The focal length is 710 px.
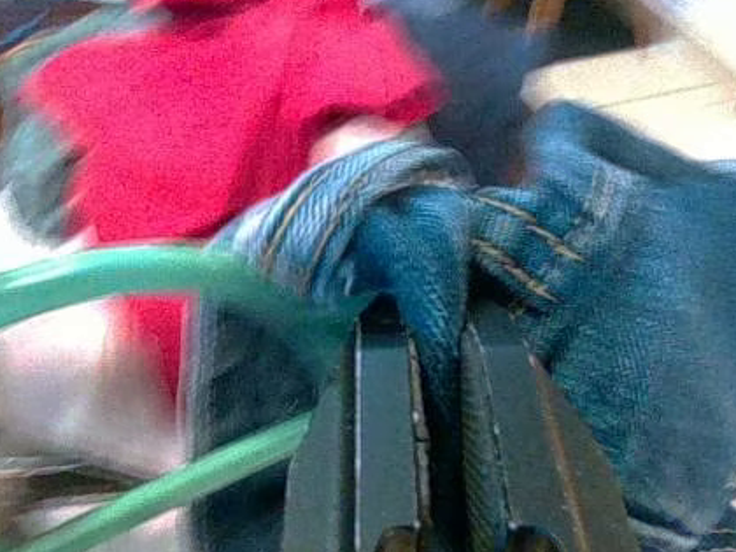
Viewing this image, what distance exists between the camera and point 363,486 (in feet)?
0.236

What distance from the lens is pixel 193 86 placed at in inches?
15.27

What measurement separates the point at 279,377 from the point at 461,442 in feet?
0.149

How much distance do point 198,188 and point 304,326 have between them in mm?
260

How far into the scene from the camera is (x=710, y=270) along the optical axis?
11.3 cm

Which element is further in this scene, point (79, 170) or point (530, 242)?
point (79, 170)

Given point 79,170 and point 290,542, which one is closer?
point 290,542

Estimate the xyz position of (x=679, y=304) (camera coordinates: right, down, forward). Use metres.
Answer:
(0.047, 0.004, 0.109)

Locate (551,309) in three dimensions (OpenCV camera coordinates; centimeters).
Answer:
(2.8, 0.5, 11.0)

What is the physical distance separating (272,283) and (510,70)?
1.263 ft

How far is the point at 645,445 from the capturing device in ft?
0.367

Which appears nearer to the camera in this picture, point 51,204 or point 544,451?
point 544,451

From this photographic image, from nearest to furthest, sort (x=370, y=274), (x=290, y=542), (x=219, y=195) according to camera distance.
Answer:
(x=290, y=542) → (x=370, y=274) → (x=219, y=195)

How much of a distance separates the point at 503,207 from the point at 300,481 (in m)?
0.055

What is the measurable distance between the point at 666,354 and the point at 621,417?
0.012 meters

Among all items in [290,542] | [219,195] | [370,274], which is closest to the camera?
[290,542]

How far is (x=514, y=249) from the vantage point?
0.108 meters

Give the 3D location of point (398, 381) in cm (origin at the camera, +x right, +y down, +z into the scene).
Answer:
(0.3, 1.2, 8.2)

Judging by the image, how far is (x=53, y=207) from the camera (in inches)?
16.09

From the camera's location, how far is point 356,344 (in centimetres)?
8.9

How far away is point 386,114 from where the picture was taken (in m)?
0.377

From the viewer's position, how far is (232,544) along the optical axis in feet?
0.448

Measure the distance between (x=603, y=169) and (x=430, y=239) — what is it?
0.128ft
